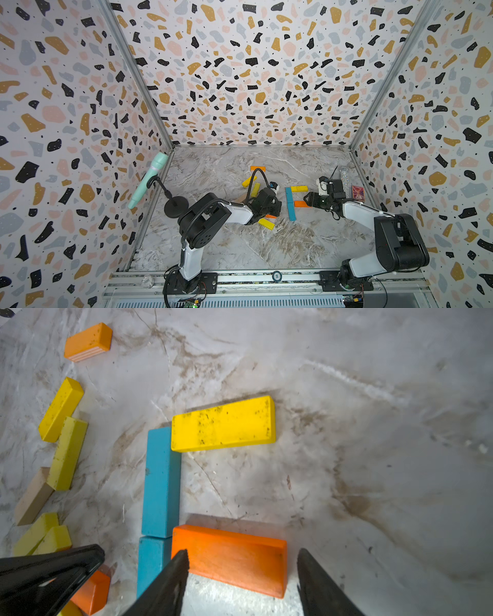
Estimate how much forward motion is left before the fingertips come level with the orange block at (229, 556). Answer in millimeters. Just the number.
15
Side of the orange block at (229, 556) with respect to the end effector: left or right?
left
